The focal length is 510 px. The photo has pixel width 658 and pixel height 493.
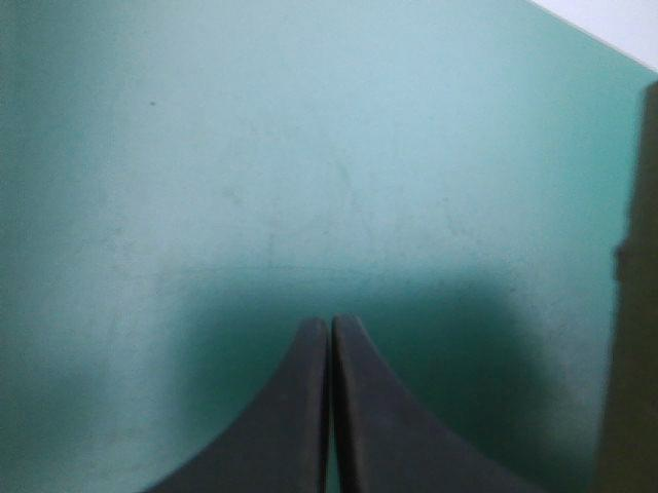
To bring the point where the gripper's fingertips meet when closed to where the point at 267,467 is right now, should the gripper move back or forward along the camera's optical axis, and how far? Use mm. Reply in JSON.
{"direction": "back", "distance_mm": 57}

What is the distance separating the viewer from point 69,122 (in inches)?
10.84

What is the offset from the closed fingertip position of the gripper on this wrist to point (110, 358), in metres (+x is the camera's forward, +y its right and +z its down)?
(0.146, -0.113, 0.040)

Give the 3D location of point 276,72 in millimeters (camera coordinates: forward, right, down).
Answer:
(347, -33, -101)

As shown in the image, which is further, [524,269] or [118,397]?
[524,269]

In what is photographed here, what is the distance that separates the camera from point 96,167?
278mm

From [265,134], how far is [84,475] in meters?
0.214

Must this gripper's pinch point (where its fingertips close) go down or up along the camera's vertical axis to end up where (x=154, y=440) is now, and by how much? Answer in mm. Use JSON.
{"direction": "down", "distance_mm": 84}

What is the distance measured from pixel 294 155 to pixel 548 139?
0.864 ft

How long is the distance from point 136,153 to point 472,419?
0.293 m

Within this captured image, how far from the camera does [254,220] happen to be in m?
0.318

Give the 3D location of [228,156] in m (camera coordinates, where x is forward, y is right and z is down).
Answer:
(0.318, -0.060, -0.040)

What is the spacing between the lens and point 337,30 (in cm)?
38.1

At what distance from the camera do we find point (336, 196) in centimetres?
35.1

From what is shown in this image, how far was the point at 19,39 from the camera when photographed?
27.0 centimetres

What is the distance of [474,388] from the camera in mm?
378

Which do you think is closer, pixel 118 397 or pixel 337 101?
pixel 118 397

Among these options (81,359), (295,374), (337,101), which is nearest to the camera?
(295,374)

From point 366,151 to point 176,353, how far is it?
0.190 m

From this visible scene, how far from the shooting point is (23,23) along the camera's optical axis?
0.272 meters

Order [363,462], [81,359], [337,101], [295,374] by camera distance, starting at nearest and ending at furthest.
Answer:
[363,462] → [295,374] → [81,359] → [337,101]

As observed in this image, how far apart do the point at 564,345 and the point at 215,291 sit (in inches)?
11.88

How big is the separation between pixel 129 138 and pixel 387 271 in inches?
7.45

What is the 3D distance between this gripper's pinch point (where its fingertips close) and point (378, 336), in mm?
232

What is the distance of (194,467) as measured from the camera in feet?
0.208

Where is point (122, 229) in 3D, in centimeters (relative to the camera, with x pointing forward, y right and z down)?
(27.8, -11.0, 0.5)
